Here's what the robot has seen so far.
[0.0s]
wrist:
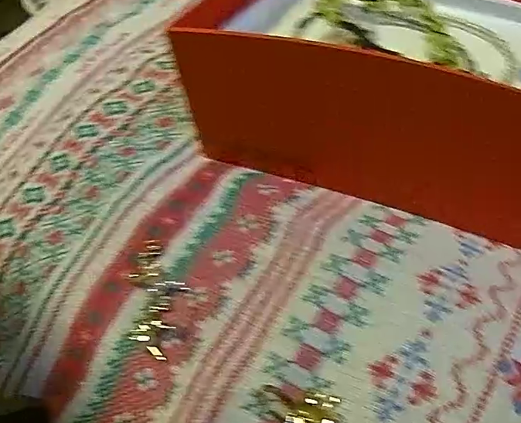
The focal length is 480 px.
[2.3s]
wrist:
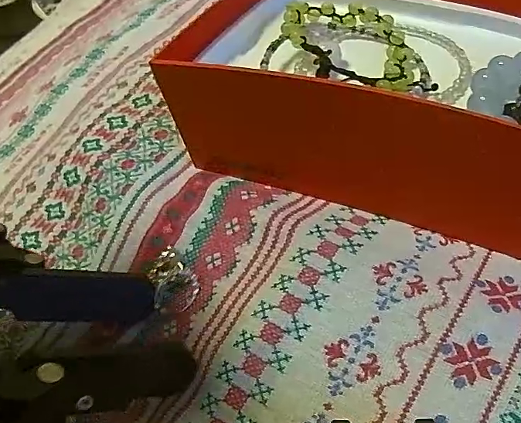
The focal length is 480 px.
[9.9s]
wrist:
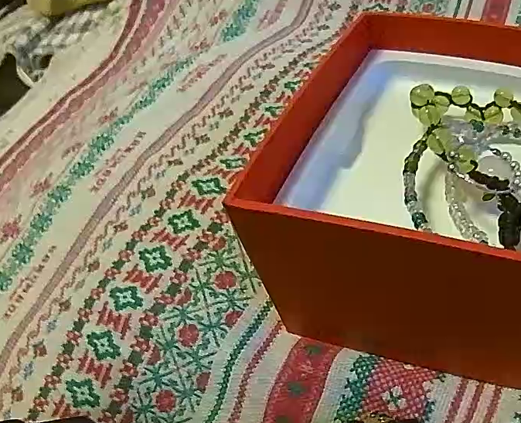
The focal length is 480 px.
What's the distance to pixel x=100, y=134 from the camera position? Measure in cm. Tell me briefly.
Roughly 26.1cm from the viewpoint.
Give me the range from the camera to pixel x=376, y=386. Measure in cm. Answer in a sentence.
I'd estimate 11.5cm.
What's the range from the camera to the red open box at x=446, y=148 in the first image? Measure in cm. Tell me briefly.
Roughly 12.5cm from the viewpoint.
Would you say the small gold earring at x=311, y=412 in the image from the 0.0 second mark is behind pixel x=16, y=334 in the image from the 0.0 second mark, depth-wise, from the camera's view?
no
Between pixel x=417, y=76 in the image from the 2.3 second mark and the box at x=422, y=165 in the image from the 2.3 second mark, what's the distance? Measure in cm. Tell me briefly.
Best guess: 4.3cm.
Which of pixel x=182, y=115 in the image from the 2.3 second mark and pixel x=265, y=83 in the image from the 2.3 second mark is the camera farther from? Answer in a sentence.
Pixel x=182, y=115 in the image from the 2.3 second mark is further.
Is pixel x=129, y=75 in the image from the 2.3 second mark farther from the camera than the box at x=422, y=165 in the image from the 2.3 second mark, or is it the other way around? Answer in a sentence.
Pixel x=129, y=75 in the image from the 2.3 second mark is the more distant one.
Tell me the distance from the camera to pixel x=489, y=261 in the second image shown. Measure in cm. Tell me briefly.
Estimated at 14.9cm.
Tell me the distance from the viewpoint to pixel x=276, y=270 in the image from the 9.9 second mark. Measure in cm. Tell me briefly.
Roughly 11.3cm.
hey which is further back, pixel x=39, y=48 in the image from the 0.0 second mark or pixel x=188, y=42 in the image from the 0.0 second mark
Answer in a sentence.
Pixel x=39, y=48 in the image from the 0.0 second mark sits farther back.
